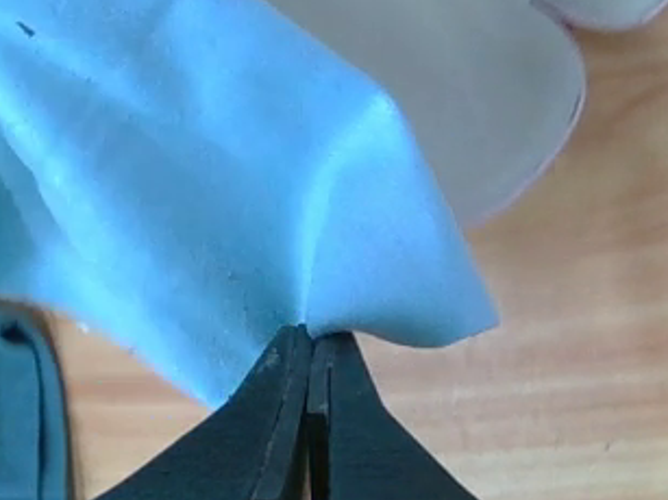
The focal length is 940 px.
The actual distance between the spot at pixel (122,353) and the spot at pixel (462,368) is close to 104 millimetres.
Measured in 3D, the distance from the spot at pixel (394,120) to the spot at pixel (347,175) is 11 millimetres.
Relative to the camera, the spot at pixel (394,120) sits at a depth of 140 millimetres.
In terms of distance to the camera, between the spot at pixel (122,353) and the spot at pixel (342,390) the larger belongs to the spot at pixel (122,353).
The camera sees the spot at pixel (462,368) at a depth of 235 millimetres.
The vector from the spot at pixel (360,135) to the spot at pixel (555,218) has a length of 93 millimetres.
The depth of the spot at pixel (555,218) is 219 millimetres.
Relative to the camera, the spot at pixel (360,135) sits at a depth of 140 millimetres.
